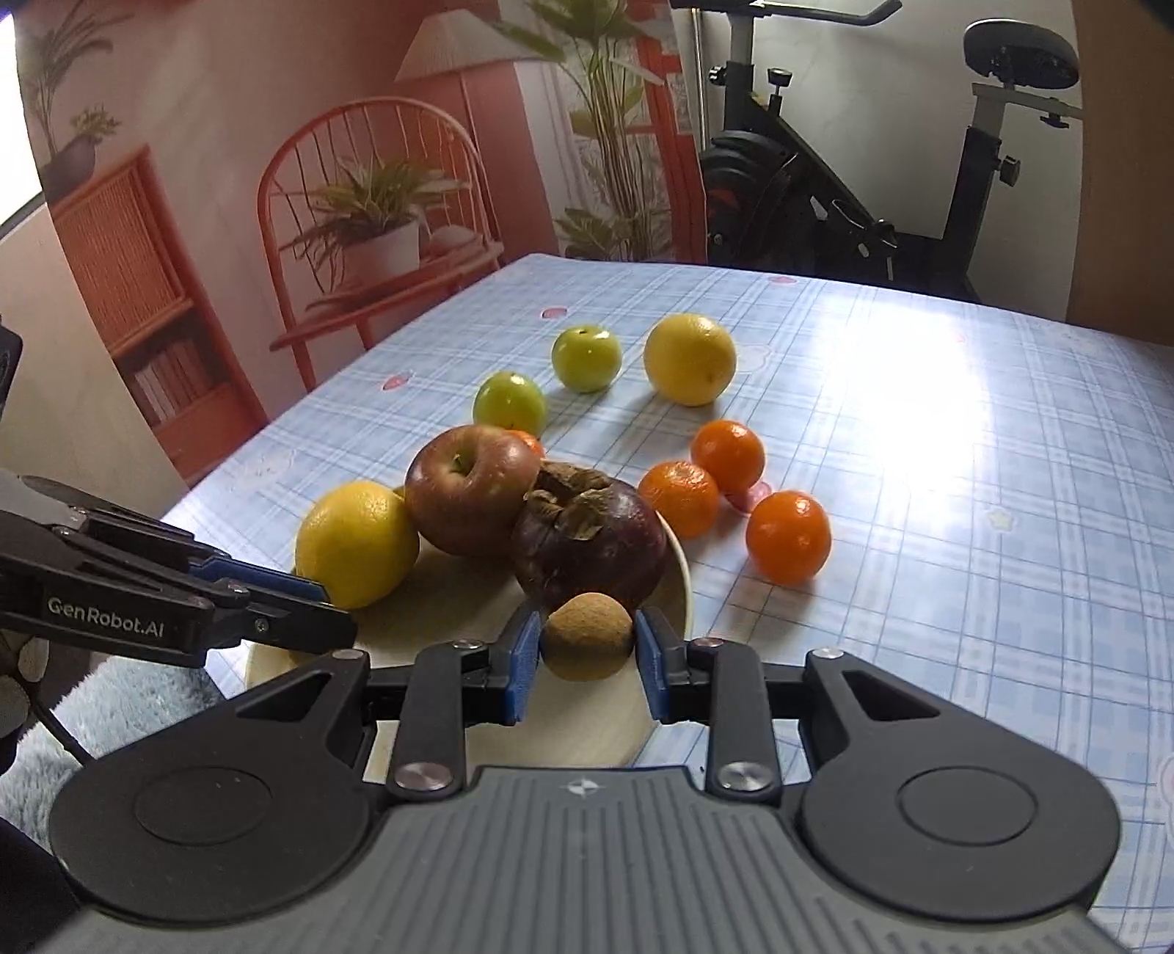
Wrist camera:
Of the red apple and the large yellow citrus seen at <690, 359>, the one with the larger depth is the large yellow citrus.
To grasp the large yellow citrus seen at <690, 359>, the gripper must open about 2 inches.
